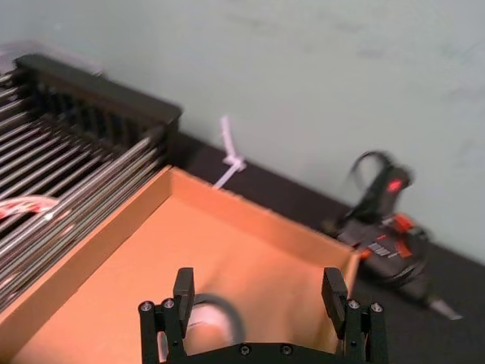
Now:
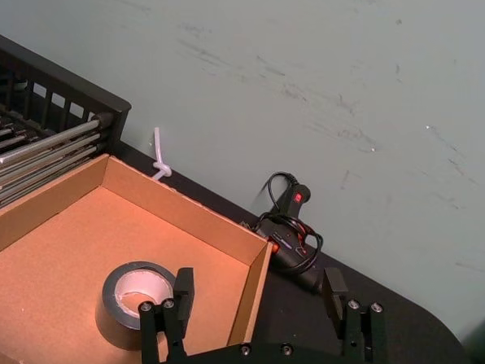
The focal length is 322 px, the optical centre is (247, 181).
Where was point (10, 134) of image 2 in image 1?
[89, 157]
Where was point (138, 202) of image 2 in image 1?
[208, 210]
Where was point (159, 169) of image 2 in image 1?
[230, 166]
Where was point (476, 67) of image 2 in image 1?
out of view
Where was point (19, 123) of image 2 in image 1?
[95, 142]
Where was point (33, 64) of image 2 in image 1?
[88, 87]
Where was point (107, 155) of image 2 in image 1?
[167, 169]
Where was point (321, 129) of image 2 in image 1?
[420, 93]
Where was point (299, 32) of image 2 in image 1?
out of view
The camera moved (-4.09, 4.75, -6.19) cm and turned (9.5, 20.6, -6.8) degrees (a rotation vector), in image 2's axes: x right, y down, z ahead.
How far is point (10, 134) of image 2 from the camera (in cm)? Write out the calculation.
Match in image 1: (89, 157)
Lens distortion: small
Corrected for the turn = (89, 157) rotated by (-9.5, -20.6, 6.8) degrees = (-91, 179)
Disparity in x = -91 - 10 = -101 px
Pixels from centre = -91 - 247 = -338 px
Depth = (focal length * move right - pixels from centre * move ahead) / disparity = (322 * (-4.09) - (-338) * (-6.19)) / (-101) = (-1316.98 - 2092.22) / (-101) = -3409.2 / (-101) = 33.8 cm
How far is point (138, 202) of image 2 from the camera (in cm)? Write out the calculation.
Match in image 1: (208, 210)
Lens distortion: small
Corrected for the turn = (208, 210) rotated by (-9.5, -20.6, 6.8) degrees = (69, 259)
Disparity in x = 69 - 138 = -69 px
Pixels from centre = 69 - 247 = -178 px
Depth = (focal length * move right - pixels from centre * move ahead) / disparity = (322 * (-4.09) - (-178) * (-6.19)) / (-69) = (-1316.98 - 1101.82) / (-69) = -2418.8 / (-69) = 35.1 cm
